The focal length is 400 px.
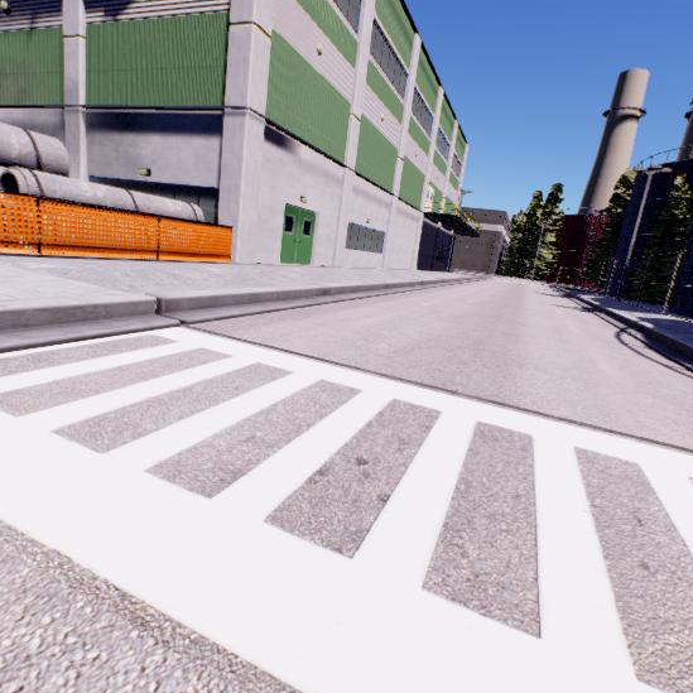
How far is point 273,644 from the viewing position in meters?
1.25

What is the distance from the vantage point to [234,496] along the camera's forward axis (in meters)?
1.92

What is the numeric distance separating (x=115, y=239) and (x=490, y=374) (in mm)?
9795

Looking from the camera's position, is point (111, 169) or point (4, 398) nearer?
point (4, 398)

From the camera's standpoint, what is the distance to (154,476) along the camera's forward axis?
2007 millimetres

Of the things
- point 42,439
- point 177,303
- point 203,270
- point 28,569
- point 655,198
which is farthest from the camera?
point 655,198

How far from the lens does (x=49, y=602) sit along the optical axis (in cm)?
132

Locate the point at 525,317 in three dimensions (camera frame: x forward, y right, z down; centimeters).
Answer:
(1109, 504, -82)

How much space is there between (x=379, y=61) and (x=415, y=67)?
19.2 ft

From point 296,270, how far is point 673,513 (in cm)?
1472

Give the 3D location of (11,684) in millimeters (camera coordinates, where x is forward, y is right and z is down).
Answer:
(1087, -847, 859)

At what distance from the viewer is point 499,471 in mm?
2441

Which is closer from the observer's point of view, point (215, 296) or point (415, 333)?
point (215, 296)

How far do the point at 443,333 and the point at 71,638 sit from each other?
6244 mm

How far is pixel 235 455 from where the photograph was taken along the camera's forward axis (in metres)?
2.28

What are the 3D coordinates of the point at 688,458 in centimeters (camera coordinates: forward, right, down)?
(296, 259, 85)

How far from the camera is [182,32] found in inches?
551

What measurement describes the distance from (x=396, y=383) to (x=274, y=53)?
15.0 meters

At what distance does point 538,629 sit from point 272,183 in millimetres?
16262

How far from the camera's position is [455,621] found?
1393mm

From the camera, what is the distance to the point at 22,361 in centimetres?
326

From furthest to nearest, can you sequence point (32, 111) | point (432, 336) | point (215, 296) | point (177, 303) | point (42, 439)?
point (32, 111) → point (432, 336) → point (215, 296) → point (177, 303) → point (42, 439)

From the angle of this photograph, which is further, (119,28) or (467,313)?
(119,28)
